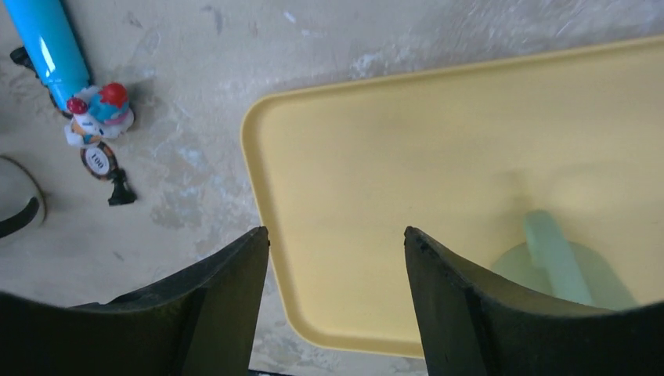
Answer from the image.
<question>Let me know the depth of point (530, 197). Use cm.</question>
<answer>About 21.4 centimetres.</answer>
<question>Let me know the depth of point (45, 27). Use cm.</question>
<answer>About 24.4 centimetres.</answer>
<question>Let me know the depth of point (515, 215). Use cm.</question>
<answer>About 22.1 centimetres.</answer>
